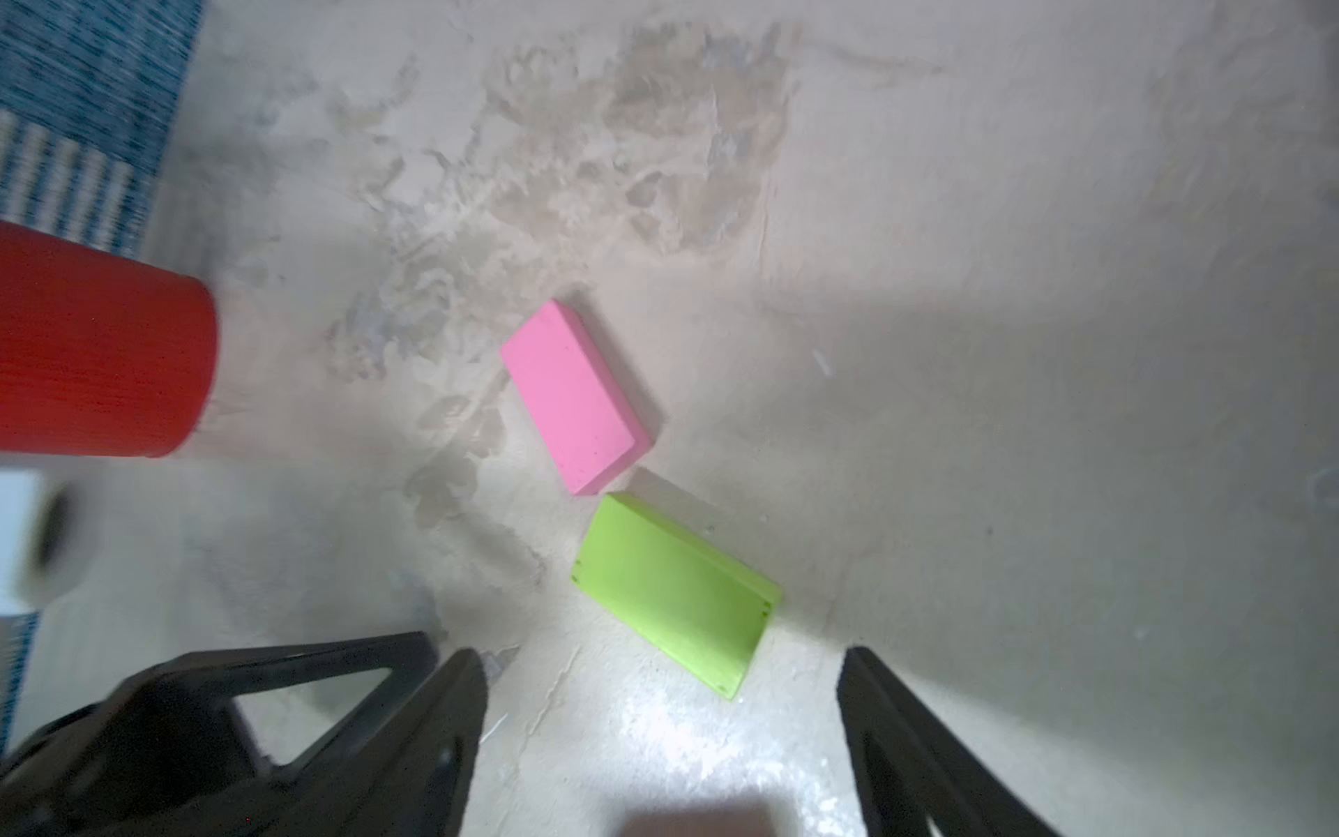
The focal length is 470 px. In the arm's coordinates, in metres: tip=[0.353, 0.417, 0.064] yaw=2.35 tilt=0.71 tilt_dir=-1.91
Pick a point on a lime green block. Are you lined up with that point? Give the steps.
Lime green block: pixel (678, 590)
Where the gripper would land if lowered straight down: (715, 631)
Gap right in the picture ~ -0.011 m
Gap up in the picture ~ 0.008 m
Picture right, in the arm's axes = (cos(yaw), sin(yaw)) = (cos(2.35), sin(2.35)) = (-0.703, 0.711)
Picture up, in the arm's axes = (-sin(yaw), cos(yaw)) = (-0.711, -0.703)
Move = gap right * picture right + gap up * picture up = -0.011 * (-0.703, 0.711) + 0.008 * (-0.711, -0.703) = (0.002, -0.013) m
Target = tip + move = (0.353, 0.417) + (0.002, -0.013) = (0.355, 0.404) m
Length of the move = sqrt(0.002**2 + (-0.013)**2) = 0.013 m
Lined up (within 0.02 m)? 0.013 < 0.02, so yes
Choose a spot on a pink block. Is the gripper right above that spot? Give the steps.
Pink block: pixel (577, 395)
Where the gripper would land if lowered straight down: (715, 631)
Gap right in the picture ~ -0.048 m
Gap up in the picture ~ 0.065 m
Picture right, in the arm's axes = (cos(yaw), sin(yaw)) = (cos(2.35), sin(2.35)) = (-0.703, 0.711)
Picture up, in the arm's axes = (-sin(yaw), cos(yaw)) = (-0.711, -0.703)
Move = gap right * picture right + gap up * picture up = -0.048 * (-0.703, 0.711) + 0.065 * (-0.711, -0.703) = (-0.012, -0.080) m
Target = tip + move = (0.353, 0.417) + (-0.012, -0.080) = (0.341, 0.337) m
Length of the move = sqrt((-0.012)**2 + (-0.080)**2) = 0.081 m
Lined up (within 0.02 m)? 0.081 >= 0.02, so no
